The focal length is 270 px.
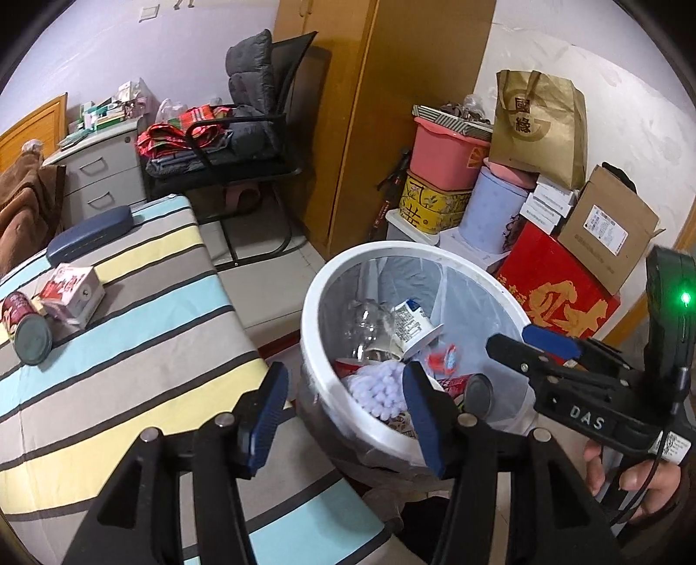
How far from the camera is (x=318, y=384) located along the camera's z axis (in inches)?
6.68

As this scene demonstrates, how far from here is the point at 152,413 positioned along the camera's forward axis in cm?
13.6

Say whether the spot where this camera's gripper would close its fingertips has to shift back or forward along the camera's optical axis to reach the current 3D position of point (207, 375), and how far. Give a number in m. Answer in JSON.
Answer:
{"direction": "forward", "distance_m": 0.035}

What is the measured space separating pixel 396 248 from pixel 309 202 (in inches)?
29.48

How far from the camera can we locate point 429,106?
0.69 m

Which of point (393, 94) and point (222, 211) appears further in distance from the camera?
point (222, 211)

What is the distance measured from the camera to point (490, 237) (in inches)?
29.21

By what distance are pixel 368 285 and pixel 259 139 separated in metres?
0.63

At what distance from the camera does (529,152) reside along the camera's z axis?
49.8 centimetres

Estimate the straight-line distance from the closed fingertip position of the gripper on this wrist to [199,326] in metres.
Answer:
0.13

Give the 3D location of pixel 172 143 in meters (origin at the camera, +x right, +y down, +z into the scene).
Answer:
(-0.456, -0.414, 0.511)

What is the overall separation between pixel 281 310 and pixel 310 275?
7.80 inches

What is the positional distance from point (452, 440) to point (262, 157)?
0.84m

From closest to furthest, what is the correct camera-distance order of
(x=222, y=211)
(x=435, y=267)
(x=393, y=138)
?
(x=435, y=267), (x=393, y=138), (x=222, y=211)

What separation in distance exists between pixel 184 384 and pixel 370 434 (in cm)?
13.0

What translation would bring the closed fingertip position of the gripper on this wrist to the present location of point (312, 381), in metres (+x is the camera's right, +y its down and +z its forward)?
(-0.022, 0.022, 0.047)

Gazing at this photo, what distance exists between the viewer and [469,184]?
76.5 centimetres

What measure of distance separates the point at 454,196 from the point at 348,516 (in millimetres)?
883

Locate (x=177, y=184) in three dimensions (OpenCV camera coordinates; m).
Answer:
(-0.468, -0.321, 0.595)

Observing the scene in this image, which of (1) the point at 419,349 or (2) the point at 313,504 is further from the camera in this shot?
(1) the point at 419,349

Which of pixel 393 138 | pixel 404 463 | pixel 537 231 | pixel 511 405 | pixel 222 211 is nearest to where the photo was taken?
pixel 404 463

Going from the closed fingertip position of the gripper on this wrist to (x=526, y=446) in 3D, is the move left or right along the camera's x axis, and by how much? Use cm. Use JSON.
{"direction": "right", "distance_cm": 5.8}

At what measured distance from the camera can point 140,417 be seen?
131 mm

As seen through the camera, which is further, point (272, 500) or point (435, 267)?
point (435, 267)

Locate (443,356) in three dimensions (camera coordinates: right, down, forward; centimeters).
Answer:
(13.4, 7.6, 33.5)

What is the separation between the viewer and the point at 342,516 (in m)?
0.12

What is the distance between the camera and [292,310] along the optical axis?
0.85 meters
